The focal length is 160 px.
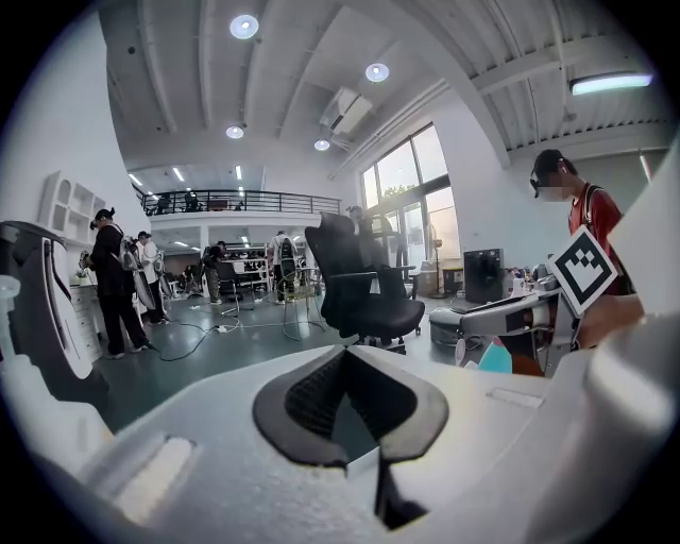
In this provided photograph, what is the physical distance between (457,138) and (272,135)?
19.418ft

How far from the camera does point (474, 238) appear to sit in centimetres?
261.1

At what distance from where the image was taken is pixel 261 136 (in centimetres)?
449.1

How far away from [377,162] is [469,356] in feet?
19.65

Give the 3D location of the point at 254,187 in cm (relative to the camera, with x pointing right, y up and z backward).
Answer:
(-349.5, 325.7, -555.1)

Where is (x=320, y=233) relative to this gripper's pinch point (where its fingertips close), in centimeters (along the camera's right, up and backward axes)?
(-14.8, 28.5, -90.8)

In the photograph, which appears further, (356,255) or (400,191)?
(400,191)

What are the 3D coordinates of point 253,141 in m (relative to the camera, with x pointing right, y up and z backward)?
(-3.189, 4.585, -4.444)

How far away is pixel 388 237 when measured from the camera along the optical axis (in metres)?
1.25

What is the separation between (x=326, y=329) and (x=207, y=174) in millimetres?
6848

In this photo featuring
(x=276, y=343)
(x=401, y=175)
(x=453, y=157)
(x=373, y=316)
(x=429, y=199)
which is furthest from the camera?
(x=401, y=175)

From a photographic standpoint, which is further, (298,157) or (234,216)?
(298,157)

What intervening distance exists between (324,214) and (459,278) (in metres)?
3.03

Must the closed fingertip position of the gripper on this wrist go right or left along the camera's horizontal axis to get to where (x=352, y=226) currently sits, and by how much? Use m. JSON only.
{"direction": "right", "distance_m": 0.073}

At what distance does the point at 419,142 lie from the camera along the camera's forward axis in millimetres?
3541

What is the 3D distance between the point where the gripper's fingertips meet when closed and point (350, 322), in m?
0.69

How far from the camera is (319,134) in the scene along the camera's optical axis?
4.76 m

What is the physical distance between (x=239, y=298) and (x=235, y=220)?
8.330ft

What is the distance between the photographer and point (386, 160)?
183.41 inches

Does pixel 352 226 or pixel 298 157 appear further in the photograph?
pixel 298 157

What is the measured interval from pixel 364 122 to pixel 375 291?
5631mm

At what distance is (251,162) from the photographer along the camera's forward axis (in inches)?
183.65

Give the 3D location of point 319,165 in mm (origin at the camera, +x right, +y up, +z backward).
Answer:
(-909, 4157, -5741)

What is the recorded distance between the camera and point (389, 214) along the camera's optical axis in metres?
4.77

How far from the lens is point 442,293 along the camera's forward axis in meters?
2.98

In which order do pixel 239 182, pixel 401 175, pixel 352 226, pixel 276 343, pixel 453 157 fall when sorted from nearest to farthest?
1. pixel 352 226
2. pixel 276 343
3. pixel 453 157
4. pixel 401 175
5. pixel 239 182

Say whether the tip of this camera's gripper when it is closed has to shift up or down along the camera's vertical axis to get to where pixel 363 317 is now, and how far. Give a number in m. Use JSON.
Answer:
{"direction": "down", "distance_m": 0.186}
